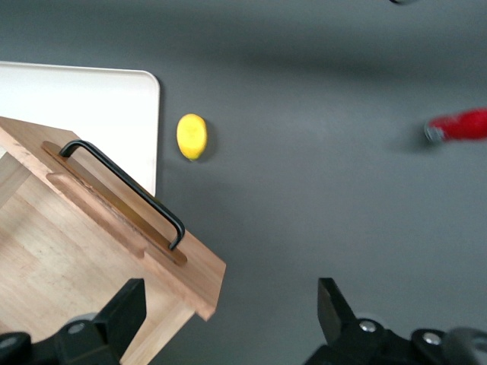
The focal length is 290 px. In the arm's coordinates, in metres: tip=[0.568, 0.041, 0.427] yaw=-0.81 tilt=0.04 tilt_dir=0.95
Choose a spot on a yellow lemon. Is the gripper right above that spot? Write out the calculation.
Yellow lemon: pixel (192, 136)
Where the gripper would land: (245, 190)
Gap right in the picture ≈ -0.095 m
Gap up in the picture ≈ 0.108 m
Picture right, in the arm's axes = (cos(yaw), sin(yaw)) = (cos(-0.81), sin(-0.81)) = (0.689, -0.724)
Picture up, in the arm's axes = (-sin(yaw), cos(yaw)) = (0.724, 0.689)
Move = gap right × picture right + gap up × picture up = -0.095 × (0.689, -0.724) + 0.108 × (0.724, 0.689) = (0.013, 0.143) m
New position = tip + move = (0.568, 0.041) + (0.013, 0.143) = (0.581, 0.184) m
Distance to move = √(0.013² + 0.143²) = 0.144 m
Lined up (within 0.02 m)? 0.144 ≥ 0.02, so no
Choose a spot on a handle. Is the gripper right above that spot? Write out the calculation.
Handle: pixel (149, 201)
Where the gripper would land: (245, 190)
Gap right in the picture ≈ -0.081 m
Gap up in the picture ≈ 0.029 m, after correcting for the viewing angle (in raw pixels, the point is below the landing spot)
Picture right, in the arm's axes = (cos(yaw), sin(yaw)) = (cos(-0.81), sin(-0.81)) = (0.689, -0.724)
Picture up, in the arm's axes = (-sin(yaw), cos(yaw)) = (0.724, 0.689)
Move = gap right × picture right + gap up × picture up = -0.081 × (0.689, -0.724) + 0.029 × (0.724, 0.689) = (-0.035, 0.079) m
New position = tip + move = (0.568, 0.041) + (-0.035, 0.079) = (0.533, 0.120) m
Distance to move = √((-0.035)² + 0.079²) = 0.086 m
Lined up (within 0.02 m)? 0.086 ≥ 0.02, so no
